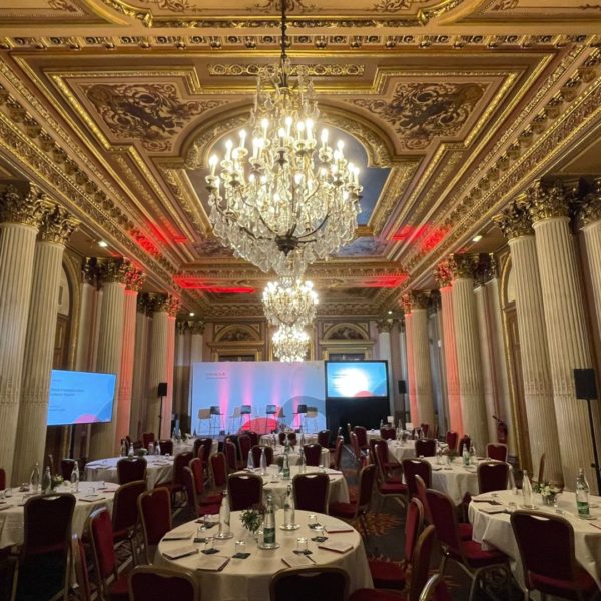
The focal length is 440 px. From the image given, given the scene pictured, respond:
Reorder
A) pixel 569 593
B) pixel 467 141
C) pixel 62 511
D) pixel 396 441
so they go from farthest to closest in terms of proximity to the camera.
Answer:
pixel 396 441
pixel 467 141
pixel 62 511
pixel 569 593

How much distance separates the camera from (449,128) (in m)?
5.98

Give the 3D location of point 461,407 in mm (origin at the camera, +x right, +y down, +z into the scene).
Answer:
(3259, 2162, 8906)

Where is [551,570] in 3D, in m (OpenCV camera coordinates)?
(1.68, 1.81, 2.95)

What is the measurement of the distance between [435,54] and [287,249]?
2.55m

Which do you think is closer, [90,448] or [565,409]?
[565,409]

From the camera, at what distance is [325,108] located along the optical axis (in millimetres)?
5668

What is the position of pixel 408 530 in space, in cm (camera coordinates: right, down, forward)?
(77, 163, 312)

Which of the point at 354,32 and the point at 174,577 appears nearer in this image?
the point at 174,577

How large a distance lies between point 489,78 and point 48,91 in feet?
16.3

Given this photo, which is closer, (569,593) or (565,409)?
(569,593)

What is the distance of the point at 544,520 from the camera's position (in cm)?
292

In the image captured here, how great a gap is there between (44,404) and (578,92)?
25.1 ft

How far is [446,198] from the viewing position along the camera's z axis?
805cm

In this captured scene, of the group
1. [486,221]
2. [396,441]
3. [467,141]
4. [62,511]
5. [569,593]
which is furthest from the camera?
[396,441]

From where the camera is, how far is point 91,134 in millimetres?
5922

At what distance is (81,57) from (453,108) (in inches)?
169

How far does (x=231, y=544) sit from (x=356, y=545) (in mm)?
828

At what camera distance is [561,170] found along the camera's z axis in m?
5.71

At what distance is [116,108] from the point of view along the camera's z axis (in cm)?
545

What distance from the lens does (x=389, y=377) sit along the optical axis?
1647 centimetres

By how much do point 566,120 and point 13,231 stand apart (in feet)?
22.8

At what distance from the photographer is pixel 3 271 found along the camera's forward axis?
216 inches
